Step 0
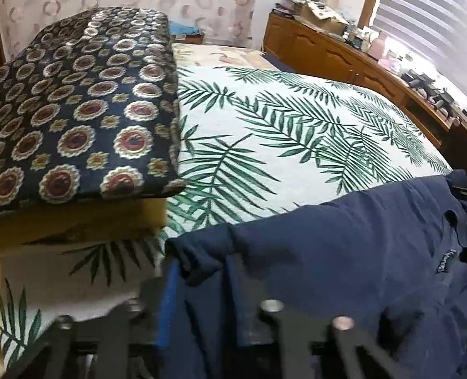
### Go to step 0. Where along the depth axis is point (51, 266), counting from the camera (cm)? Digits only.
10.1

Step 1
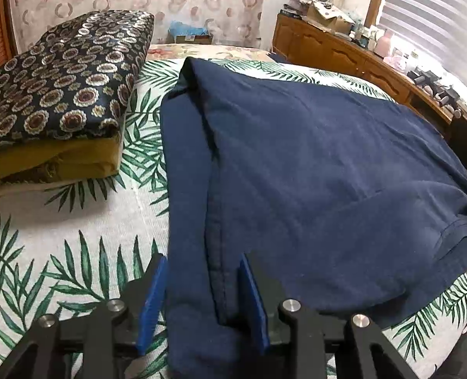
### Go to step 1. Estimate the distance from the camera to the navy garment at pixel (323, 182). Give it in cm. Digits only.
16.8

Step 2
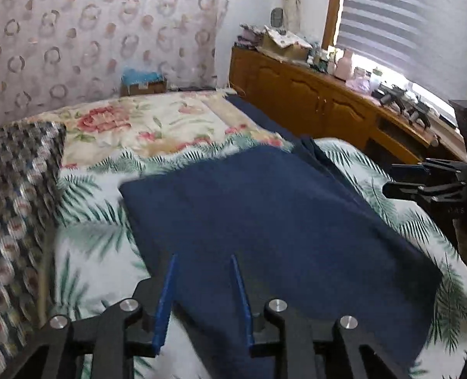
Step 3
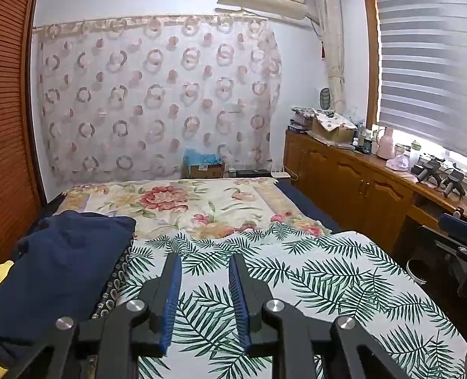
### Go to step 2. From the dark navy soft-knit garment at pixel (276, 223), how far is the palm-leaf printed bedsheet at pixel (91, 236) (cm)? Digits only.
19.6

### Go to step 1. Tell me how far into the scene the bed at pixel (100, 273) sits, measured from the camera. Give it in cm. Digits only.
11.4

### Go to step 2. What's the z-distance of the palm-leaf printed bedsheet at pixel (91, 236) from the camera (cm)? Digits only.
20.6

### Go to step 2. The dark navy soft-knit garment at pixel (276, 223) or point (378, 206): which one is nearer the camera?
dark navy soft-knit garment at pixel (276, 223)

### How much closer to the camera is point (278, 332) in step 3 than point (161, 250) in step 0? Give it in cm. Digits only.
6.2

